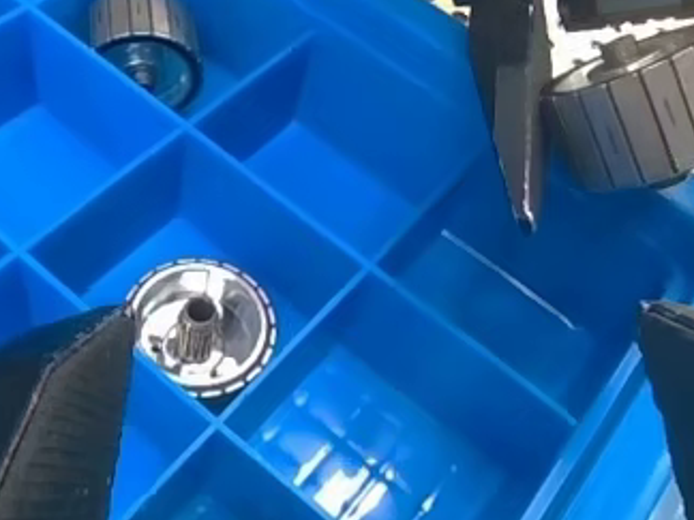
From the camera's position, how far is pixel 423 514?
0.660 feet

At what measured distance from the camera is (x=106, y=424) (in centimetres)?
9.0

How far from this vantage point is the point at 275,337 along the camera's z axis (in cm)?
21.4

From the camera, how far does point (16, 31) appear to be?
0.219m

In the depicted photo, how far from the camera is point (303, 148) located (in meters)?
0.250

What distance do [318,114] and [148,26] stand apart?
5.5 centimetres

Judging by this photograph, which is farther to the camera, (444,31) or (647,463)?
(444,31)

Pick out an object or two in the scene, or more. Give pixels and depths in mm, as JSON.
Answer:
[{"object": "blue tray", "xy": [313, 22], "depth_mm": 235}]

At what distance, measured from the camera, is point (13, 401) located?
0.236 feet

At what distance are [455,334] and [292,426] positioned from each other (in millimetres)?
47

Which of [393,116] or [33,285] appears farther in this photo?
[393,116]

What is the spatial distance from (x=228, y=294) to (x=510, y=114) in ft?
0.252

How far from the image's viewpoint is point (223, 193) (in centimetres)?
21.4

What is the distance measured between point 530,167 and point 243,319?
7.4 centimetres

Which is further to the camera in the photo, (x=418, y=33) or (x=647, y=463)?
(x=418, y=33)

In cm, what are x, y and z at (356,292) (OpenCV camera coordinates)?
(0.2, 0.8, 20.2)

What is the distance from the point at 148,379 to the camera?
17.7cm

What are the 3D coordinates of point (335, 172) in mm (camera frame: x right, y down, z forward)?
(-4, -26, 249)
